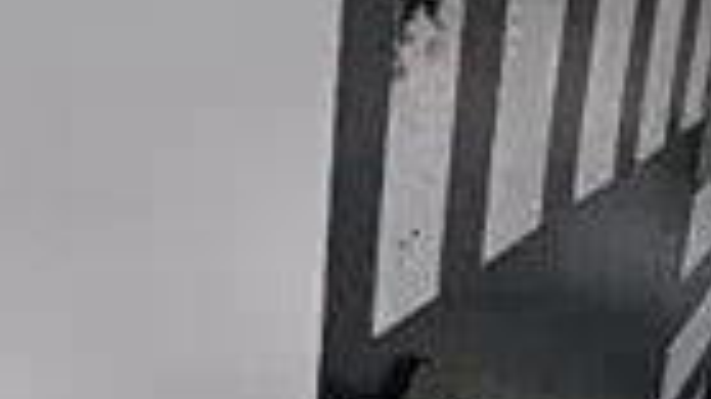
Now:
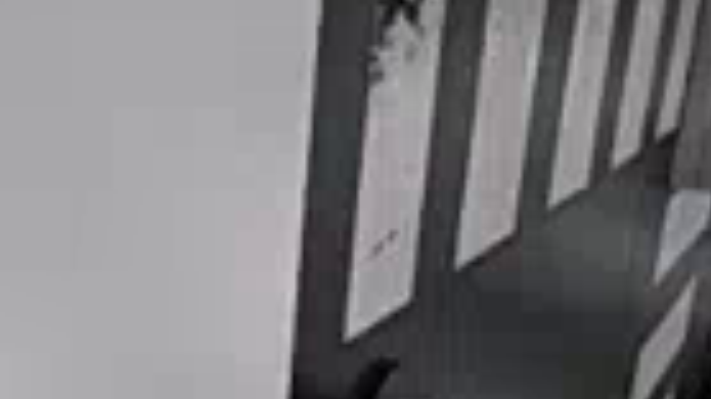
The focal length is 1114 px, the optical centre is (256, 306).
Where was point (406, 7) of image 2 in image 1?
[426, 3]
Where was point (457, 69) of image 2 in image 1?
[478, 64]
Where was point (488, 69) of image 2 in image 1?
[509, 63]
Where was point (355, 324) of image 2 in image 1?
[382, 322]
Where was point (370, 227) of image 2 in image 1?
[395, 224]
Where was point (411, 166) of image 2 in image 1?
[434, 162]
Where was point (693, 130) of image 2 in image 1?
out of view
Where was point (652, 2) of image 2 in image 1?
out of view
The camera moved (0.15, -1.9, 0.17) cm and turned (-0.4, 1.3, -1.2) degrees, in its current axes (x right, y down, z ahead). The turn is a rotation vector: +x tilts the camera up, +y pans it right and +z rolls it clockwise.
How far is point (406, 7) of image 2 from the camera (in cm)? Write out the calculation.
Same point in image 1: (426, 3)
Lens distortion: small
Without the rotation = (426, 3) rotated by (0.4, -1.3, 1.2) degrees = (407, -1)
Shift in y = -1 - 7 = -8 px, too small to triangulate
Depth by eye ≈ 258.3 cm
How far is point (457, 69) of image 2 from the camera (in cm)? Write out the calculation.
Same point in image 1: (478, 64)
Lens distortion: small
Without the rotation = (478, 64) rotated by (0.4, -1.3, 1.2) degrees = (457, 61)
Shift in y = 61 - 69 = -8 px, too small to triangulate
Depth by eye ≈ 295.2 cm
